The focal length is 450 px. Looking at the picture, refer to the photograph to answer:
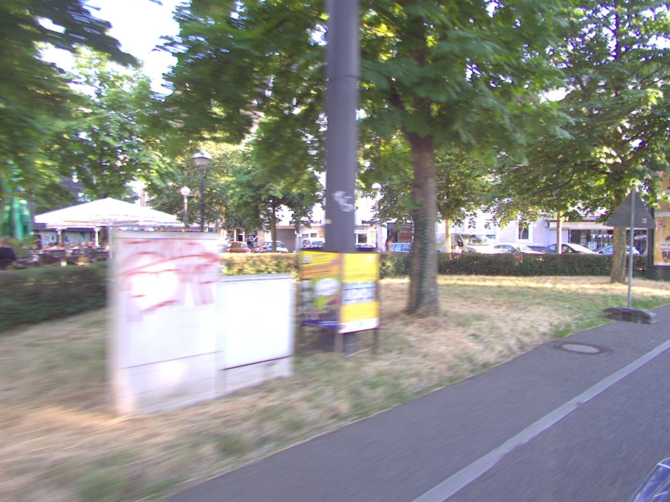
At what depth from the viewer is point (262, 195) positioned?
2218 centimetres

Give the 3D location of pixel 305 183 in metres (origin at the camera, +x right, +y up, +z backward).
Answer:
(-1.56, 3.40, -23.44)

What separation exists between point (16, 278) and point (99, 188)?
18.4 meters

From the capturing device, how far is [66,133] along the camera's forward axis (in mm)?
24145

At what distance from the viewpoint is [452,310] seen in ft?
26.0

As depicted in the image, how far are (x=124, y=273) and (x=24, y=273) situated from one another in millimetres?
4480

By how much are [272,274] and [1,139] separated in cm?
1013

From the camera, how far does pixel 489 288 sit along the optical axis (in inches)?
447

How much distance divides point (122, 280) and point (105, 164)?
23.5 meters

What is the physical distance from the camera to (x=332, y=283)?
16.9ft

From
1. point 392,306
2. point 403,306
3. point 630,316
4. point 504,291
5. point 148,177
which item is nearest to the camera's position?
point 403,306

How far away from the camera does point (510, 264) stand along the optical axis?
17417 millimetres

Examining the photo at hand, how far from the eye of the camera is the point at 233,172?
78.0ft

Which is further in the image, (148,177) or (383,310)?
(148,177)

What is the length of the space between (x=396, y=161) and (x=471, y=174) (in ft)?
37.3

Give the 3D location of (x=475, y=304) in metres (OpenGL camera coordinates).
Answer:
(2.72, -1.00, -8.99)

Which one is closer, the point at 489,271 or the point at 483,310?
the point at 483,310

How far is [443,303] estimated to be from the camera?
28.5ft

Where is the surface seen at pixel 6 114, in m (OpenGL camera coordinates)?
(-7.32, 2.92, -9.60)

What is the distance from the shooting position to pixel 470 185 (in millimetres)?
22818

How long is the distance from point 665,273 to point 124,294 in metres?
19.0

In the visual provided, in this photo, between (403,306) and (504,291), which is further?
(504,291)

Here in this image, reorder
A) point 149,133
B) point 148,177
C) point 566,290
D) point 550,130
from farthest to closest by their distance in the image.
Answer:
point 148,177
point 550,130
point 566,290
point 149,133
